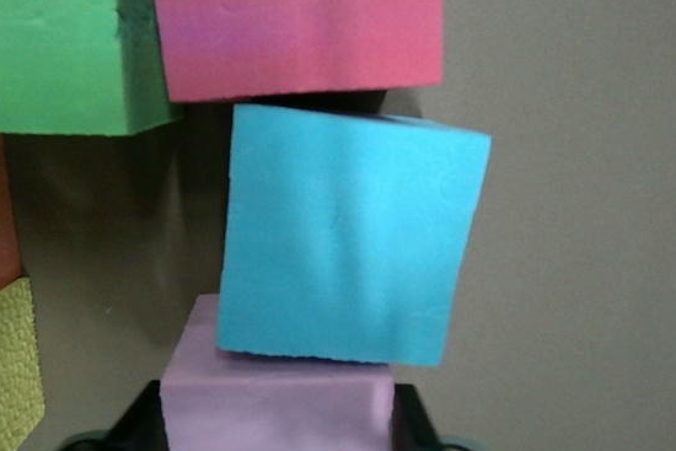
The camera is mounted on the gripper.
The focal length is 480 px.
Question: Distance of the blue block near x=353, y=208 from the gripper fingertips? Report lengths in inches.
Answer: 3.5 inches.

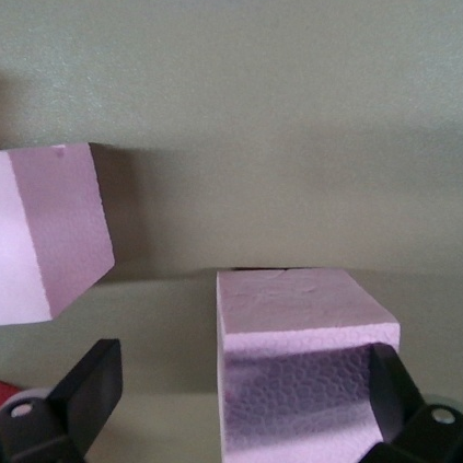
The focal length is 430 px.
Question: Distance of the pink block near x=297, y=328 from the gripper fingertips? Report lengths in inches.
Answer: 1.4 inches.

